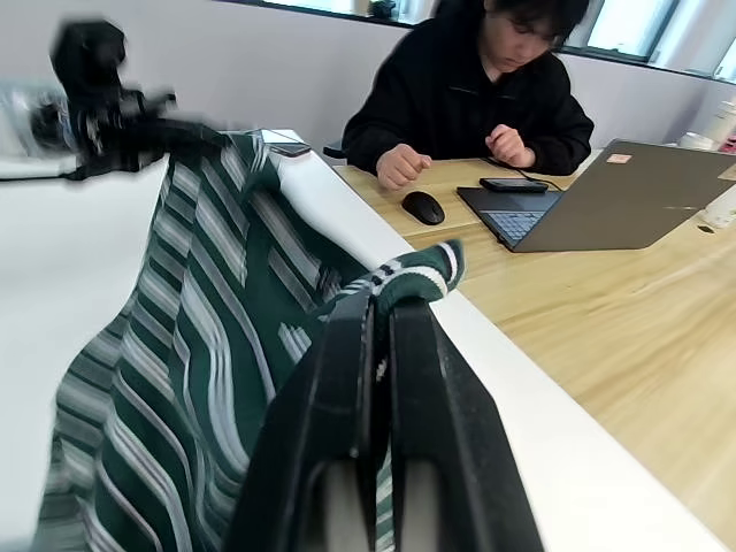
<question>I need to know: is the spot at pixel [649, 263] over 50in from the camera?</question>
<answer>Nope</answer>
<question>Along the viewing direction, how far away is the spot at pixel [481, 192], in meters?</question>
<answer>0.814m</answer>
